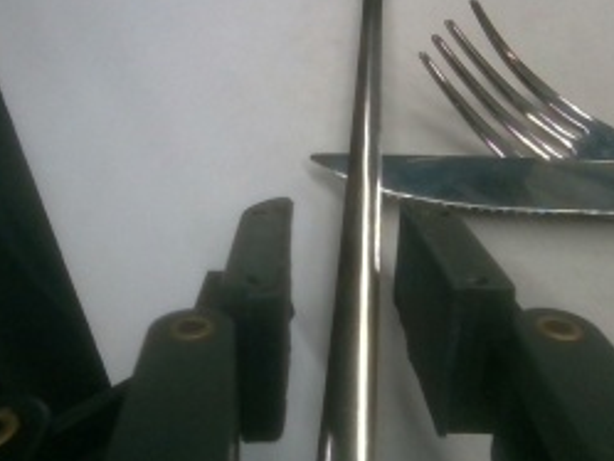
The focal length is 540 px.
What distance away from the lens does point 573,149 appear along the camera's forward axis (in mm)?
125

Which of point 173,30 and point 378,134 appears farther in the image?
point 173,30

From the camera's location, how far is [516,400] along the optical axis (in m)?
0.06

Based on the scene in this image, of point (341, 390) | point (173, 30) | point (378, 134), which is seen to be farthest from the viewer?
point (173, 30)

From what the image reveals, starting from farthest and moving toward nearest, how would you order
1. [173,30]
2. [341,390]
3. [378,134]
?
[173,30]
[378,134]
[341,390]

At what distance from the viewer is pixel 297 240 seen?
0.410 ft

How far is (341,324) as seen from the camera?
0.11 meters

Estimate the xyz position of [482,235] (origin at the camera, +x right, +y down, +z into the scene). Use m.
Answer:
(0.039, 0.001, 0.121)

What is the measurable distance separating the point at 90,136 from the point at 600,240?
0.13m

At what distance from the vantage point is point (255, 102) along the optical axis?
0.14 m

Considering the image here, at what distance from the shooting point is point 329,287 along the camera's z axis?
120 millimetres

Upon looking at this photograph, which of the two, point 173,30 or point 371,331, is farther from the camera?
point 173,30

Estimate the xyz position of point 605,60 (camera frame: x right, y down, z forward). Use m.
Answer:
(0.076, -0.043, 0.134)

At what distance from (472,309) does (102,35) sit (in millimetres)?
134

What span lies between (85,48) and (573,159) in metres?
0.13

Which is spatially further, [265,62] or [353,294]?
[265,62]

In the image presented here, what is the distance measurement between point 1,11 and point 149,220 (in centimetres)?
9.1

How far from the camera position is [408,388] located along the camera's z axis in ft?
0.37

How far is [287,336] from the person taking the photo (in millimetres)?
77

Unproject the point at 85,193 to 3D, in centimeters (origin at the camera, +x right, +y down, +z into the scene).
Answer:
(-5.6, -0.9, 13.5)

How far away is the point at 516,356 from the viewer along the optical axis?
0.07 metres

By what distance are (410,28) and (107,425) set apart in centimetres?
12.2
